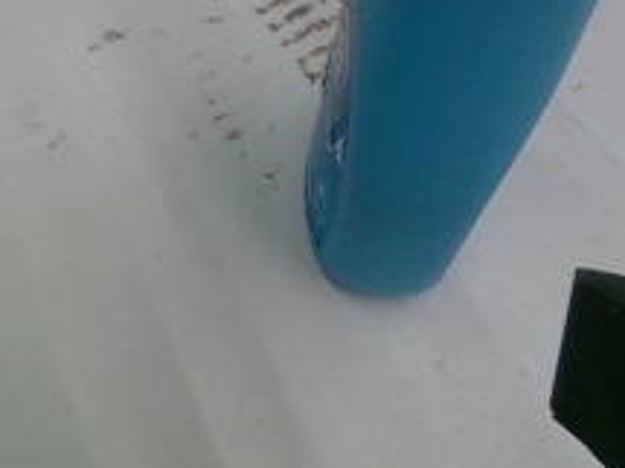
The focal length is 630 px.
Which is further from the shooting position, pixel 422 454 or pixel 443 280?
pixel 443 280

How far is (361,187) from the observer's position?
16.4cm

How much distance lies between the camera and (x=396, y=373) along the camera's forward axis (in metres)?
0.200

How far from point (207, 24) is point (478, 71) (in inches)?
6.52

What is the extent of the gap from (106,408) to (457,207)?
0.115 metres

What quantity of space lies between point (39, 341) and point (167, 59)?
12.8 cm

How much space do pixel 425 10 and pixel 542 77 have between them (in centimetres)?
2.9

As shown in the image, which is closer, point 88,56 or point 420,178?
point 420,178

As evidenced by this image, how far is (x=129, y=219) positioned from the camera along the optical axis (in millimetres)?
217

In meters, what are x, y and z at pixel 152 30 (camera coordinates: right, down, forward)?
(-0.069, -0.087, 0.264)

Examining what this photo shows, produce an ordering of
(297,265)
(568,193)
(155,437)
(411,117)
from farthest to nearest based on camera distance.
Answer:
(568,193) > (297,265) > (155,437) > (411,117)

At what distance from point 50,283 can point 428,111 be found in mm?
134

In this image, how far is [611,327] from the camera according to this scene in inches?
3.62

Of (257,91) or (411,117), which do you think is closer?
(411,117)

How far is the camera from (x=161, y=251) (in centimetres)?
21.2

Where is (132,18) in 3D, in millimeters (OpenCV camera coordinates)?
(-78, -93, 267)

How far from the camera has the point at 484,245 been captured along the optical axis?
0.743 feet

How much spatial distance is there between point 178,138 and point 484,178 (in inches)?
4.80

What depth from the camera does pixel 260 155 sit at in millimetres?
236

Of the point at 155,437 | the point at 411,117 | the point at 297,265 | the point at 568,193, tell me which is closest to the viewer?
the point at 411,117

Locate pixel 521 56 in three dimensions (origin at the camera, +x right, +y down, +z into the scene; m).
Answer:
(0.039, -0.034, 0.132)

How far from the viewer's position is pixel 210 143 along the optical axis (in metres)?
0.237

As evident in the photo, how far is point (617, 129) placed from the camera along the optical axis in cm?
25.8
